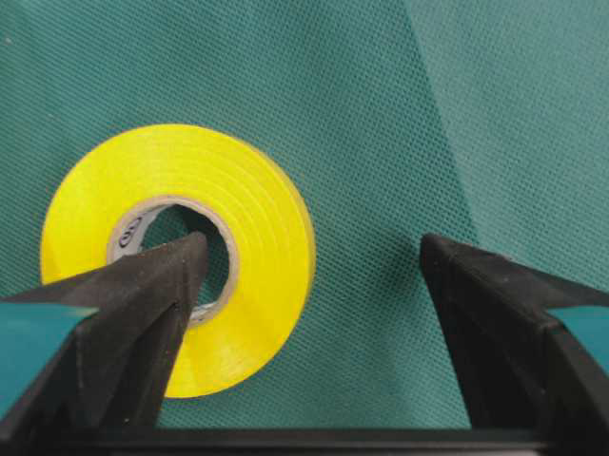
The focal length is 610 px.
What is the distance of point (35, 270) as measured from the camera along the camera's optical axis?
185 millimetres

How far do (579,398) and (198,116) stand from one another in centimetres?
12.7

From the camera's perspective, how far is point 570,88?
6.45 inches

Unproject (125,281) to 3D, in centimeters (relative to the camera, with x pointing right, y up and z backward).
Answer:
(-3.3, -1.1, -12.0)

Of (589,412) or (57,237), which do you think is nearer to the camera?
(589,412)

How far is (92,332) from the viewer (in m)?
0.099

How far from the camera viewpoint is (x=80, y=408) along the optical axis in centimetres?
9.8

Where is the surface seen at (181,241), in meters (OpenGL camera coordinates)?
(-0.028, -0.004, -0.153)

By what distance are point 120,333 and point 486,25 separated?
12.6 centimetres

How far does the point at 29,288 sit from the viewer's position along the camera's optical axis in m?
0.185

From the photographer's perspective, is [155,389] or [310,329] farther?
[310,329]

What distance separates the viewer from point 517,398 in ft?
0.407

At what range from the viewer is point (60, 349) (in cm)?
9.1

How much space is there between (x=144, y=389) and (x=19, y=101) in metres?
0.104

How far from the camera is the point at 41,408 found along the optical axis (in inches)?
3.55

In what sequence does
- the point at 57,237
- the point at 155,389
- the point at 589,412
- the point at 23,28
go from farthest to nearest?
the point at 23,28 > the point at 57,237 > the point at 155,389 > the point at 589,412

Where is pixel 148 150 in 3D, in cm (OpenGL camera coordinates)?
(-3.8, 2.0, -15.9)

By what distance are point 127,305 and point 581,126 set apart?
127 millimetres

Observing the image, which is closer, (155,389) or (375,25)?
(155,389)

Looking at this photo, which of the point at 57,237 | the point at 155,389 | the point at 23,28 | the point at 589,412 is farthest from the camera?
the point at 23,28

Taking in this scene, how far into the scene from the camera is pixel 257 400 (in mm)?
179

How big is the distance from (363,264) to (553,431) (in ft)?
0.281

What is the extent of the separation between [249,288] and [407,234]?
0.156 feet
